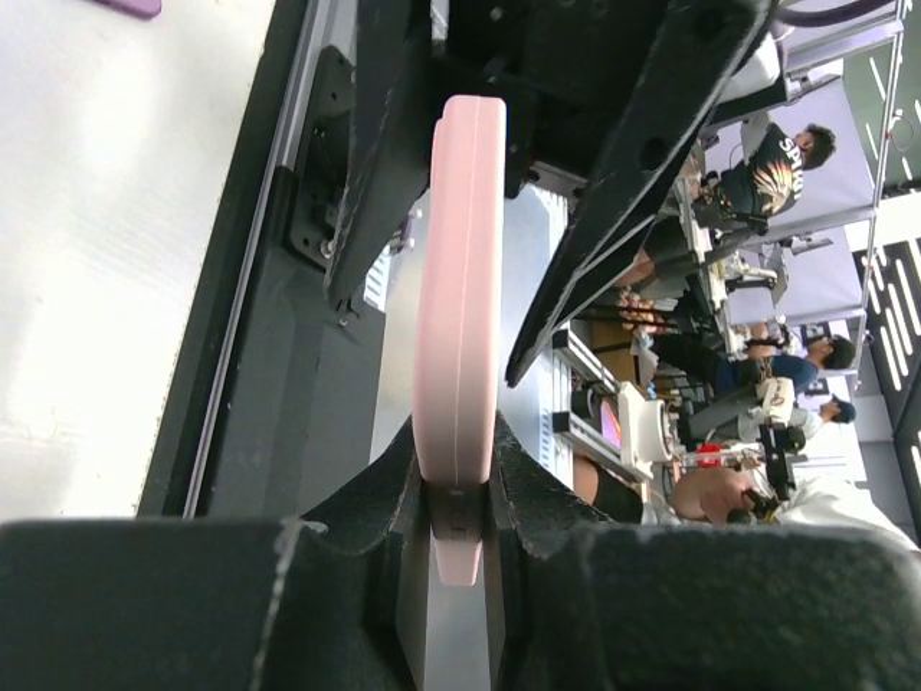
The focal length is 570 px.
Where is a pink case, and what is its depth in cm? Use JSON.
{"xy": [455, 377], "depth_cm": 8.4}
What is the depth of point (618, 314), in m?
3.607
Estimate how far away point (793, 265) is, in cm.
397.4
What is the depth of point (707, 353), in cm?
378.4
